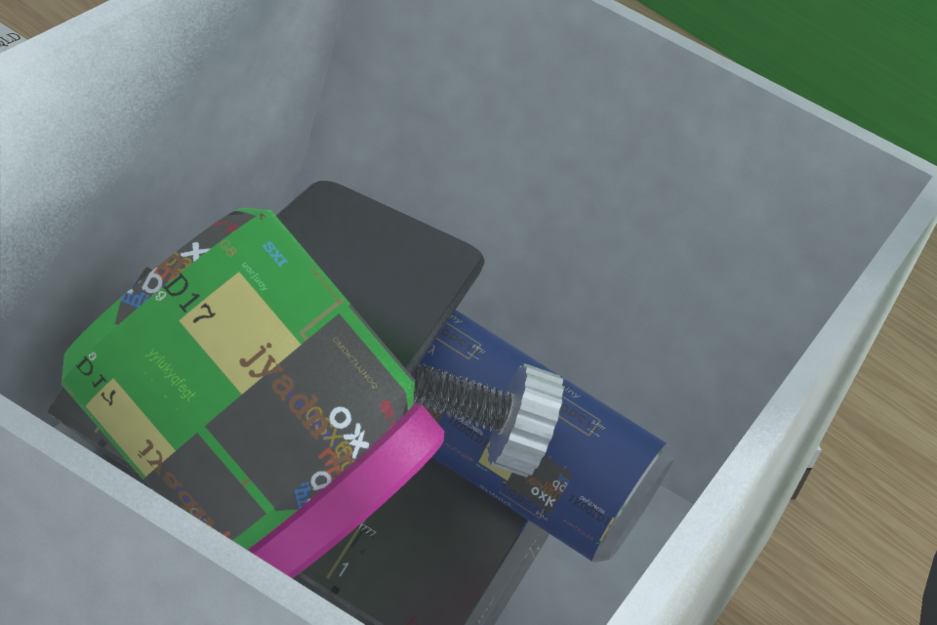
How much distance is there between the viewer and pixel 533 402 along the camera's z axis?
64.3cm

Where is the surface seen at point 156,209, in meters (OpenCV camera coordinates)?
(-0.136, -0.045, 0.801)

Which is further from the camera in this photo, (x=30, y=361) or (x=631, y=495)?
(x=30, y=361)

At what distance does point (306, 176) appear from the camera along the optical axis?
927mm

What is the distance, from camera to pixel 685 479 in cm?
89.7

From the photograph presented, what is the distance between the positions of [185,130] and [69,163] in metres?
0.09

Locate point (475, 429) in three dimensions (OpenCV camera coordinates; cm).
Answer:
(0.3, 4.3, 68.4)

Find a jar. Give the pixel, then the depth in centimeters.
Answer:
(253, 393), 52.6 centimeters

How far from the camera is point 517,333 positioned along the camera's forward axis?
907mm

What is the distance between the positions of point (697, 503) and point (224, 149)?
35.2cm

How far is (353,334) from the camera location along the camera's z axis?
0.55 m

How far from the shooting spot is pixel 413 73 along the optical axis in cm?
86.8

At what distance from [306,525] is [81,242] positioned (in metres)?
0.27

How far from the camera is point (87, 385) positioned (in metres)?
0.54

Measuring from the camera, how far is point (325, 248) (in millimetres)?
686

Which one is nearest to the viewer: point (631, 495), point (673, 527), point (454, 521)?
point (631, 495)

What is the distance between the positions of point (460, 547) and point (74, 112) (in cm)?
22.3

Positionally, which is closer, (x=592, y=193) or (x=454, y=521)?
(x=454, y=521)
